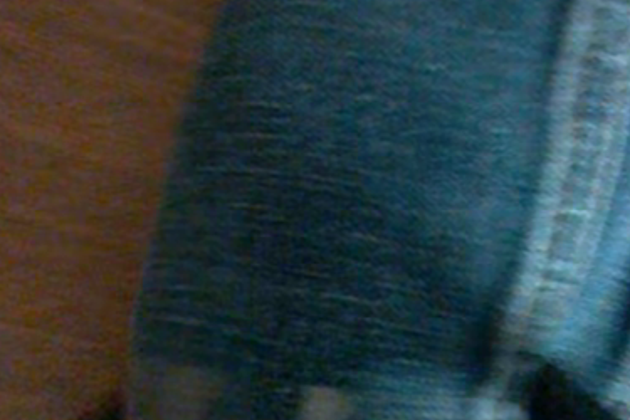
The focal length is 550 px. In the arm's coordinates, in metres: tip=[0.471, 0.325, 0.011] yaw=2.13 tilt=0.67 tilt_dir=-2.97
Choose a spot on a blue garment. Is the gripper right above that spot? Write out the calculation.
Blue garment: at (538, 140)
Going straight down, the gripper lands at: (327, 366)
Gap right in the image ≈ 0.042 m
Gap up in the image ≈ 0.048 m
Image right, in the arm's axes = (cos(yaw), sin(yaw)) = (cos(2.13), sin(2.13)) = (-0.531, 0.848)
Image up, in the arm's axes = (-sin(yaw), cos(yaw)) = (-0.848, -0.531)
Move = gap right × image right + gap up × image up = 0.042 × (-0.531, 0.848) + 0.048 × (-0.848, -0.531) = (-0.063, 0.010) m
Goal = tip + move = (0.471, 0.325) + (-0.063, 0.010) = (0.408, 0.335) m
Distance to move = √((-0.063)² + 0.010²) = 0.064 m
Lined up (within 0.02 m)? 0.064 ≥ 0.02, so no
